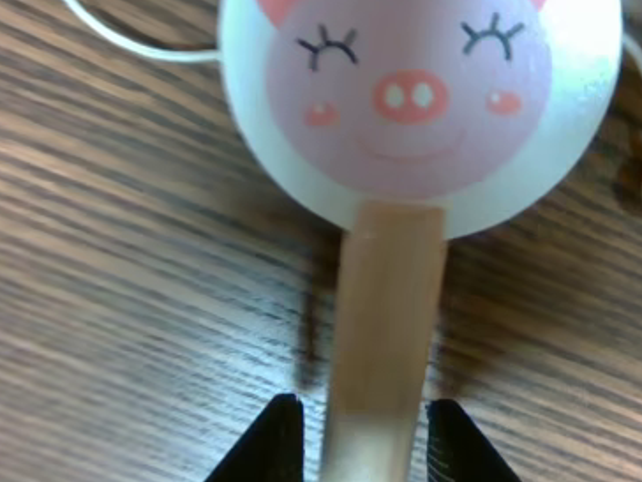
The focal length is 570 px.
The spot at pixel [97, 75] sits 8.7 centimeters from the camera.
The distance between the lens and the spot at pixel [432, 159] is 7.2 centimeters.
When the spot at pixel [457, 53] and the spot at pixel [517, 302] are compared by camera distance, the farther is the spot at pixel [517, 302].
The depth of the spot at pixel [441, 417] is 8.4 centimeters.
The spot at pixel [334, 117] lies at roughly 7.2 centimeters from the camera.
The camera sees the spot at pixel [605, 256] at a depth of 8.6 centimeters.
